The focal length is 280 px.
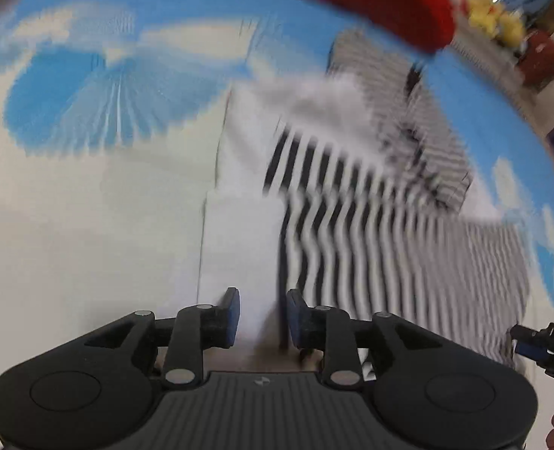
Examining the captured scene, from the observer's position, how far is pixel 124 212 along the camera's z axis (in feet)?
0.614

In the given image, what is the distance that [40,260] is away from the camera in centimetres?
15.0

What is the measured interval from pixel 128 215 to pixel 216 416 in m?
0.178

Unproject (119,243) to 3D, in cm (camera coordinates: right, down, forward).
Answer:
(-11.2, 1.3, 17.8)

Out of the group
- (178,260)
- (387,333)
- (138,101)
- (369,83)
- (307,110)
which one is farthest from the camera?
(369,83)

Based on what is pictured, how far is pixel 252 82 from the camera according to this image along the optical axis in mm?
283

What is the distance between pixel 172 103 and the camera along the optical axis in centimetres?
24.0

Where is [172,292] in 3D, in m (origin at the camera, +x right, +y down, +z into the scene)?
(-0.071, 0.046, 0.177)

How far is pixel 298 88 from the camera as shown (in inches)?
10.62

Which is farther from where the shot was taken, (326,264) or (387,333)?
(326,264)

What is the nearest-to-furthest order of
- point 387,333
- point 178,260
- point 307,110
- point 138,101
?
point 387,333 → point 178,260 → point 138,101 → point 307,110

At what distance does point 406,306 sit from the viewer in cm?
22.4

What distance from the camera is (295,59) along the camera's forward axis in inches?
13.26

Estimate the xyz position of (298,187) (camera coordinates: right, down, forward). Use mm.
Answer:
(18, -32, 234)

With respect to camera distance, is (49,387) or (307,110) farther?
(307,110)

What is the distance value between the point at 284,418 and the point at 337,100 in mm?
291

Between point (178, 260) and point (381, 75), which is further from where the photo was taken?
point (381, 75)

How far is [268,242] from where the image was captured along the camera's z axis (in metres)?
0.205

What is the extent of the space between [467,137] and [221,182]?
48.9cm

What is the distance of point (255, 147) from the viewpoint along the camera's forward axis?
0.238 meters

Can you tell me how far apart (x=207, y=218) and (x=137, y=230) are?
0.174ft

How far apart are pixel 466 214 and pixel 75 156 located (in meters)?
0.442

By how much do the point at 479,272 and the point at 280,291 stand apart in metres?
0.262
